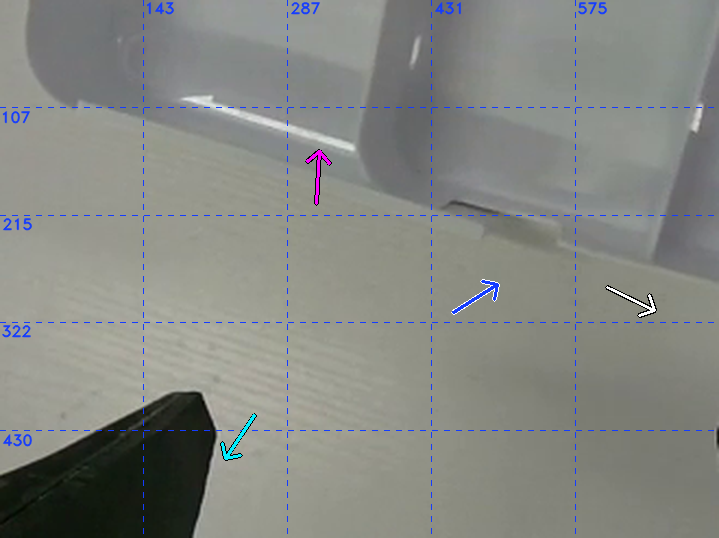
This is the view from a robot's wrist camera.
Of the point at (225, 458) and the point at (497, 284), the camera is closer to the point at (497, 284).
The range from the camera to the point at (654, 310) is 9.8in.
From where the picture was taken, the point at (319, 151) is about 10.5in away.
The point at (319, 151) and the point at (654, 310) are 4.4in apart.
